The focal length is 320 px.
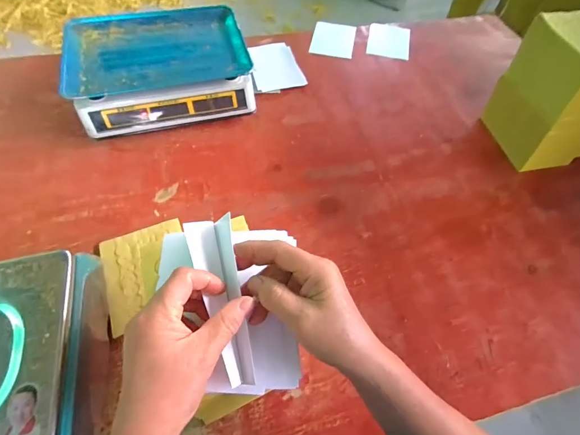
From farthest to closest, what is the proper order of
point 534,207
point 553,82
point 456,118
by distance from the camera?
point 456,118 > point 534,207 > point 553,82

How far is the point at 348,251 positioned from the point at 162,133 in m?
0.431

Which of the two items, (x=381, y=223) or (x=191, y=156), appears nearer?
(x=381, y=223)

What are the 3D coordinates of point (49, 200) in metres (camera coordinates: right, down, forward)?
(-0.412, -0.029, 0.569)

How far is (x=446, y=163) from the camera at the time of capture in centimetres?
63.2

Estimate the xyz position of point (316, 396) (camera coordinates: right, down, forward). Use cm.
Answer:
(3.6, 23.5, 43.2)

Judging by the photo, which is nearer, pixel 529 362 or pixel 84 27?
pixel 529 362

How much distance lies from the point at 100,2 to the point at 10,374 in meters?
2.706

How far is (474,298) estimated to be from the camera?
0.497 meters

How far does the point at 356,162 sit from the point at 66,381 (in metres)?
0.538

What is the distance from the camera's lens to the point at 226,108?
63.8cm

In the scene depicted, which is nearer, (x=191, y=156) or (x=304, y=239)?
(x=304, y=239)

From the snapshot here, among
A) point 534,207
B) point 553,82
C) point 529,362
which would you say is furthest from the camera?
point 534,207

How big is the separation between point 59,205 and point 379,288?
0.552 metres

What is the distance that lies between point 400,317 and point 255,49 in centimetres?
68.1

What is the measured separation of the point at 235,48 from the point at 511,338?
27.00 inches

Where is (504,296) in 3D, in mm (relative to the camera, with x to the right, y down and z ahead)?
(335, 124, 497)

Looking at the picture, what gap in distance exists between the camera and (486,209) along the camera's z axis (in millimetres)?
578

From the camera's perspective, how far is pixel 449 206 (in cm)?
57.5

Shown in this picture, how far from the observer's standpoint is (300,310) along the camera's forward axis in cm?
26.0

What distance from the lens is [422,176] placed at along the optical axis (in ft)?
2.023

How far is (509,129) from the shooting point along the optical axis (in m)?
0.629

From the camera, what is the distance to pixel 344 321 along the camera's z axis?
0.263 metres
